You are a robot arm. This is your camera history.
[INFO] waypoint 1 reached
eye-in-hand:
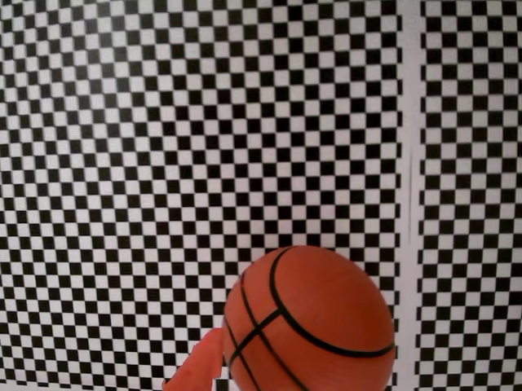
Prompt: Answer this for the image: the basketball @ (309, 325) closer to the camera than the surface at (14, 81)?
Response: yes

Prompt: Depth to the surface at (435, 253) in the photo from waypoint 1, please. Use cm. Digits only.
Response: 12.7

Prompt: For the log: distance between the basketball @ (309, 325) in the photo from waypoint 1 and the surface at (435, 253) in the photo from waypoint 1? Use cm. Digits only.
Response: 8.1

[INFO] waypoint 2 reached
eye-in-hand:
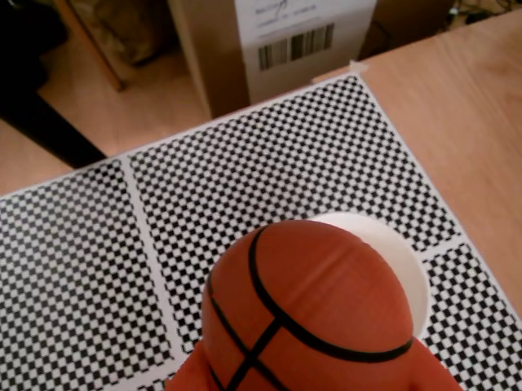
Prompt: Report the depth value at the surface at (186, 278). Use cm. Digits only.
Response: 25.8

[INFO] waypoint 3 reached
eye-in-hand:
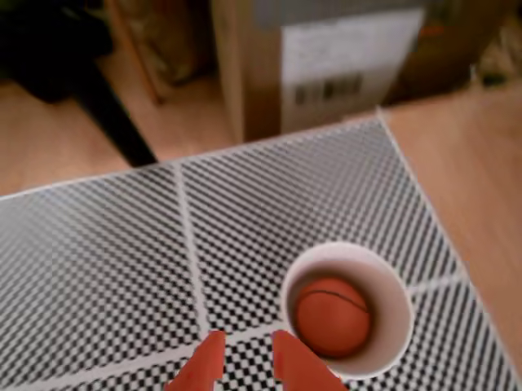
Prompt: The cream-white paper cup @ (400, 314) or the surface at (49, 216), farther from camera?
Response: surface at (49, 216)

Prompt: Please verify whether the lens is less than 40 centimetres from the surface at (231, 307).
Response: yes

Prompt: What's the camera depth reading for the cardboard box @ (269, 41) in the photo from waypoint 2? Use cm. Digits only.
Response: 40.9

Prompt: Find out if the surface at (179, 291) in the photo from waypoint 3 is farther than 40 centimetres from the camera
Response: no

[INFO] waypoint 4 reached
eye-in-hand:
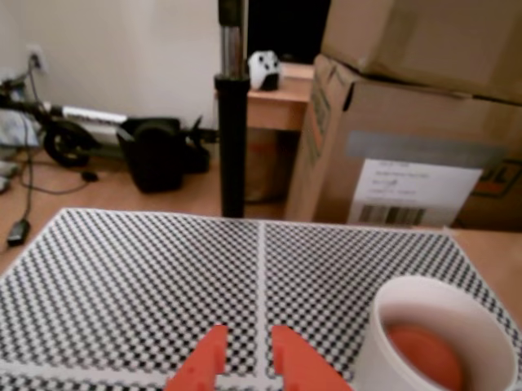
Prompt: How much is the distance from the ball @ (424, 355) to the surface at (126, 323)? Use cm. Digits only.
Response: 25.1

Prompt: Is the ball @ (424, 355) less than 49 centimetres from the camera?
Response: yes

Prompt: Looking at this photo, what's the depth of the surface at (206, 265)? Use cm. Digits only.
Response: 32.5

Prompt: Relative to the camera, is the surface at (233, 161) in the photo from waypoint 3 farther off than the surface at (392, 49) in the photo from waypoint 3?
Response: no

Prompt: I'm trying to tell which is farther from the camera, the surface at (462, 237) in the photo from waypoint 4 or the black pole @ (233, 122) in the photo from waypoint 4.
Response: surface at (462, 237) in the photo from waypoint 4

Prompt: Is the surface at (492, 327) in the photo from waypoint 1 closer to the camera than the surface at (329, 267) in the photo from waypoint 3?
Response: yes

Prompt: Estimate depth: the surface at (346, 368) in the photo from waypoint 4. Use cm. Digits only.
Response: 25.3

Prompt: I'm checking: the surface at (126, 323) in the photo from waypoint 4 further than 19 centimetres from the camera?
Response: yes

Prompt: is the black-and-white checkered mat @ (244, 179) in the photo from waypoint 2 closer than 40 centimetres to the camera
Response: yes

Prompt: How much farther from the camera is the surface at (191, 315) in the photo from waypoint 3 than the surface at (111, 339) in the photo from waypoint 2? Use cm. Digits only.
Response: 3.7

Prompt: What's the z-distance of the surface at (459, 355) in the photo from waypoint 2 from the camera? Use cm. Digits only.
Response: 23.2

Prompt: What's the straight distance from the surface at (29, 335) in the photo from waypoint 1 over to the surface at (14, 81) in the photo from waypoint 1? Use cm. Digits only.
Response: 12.7

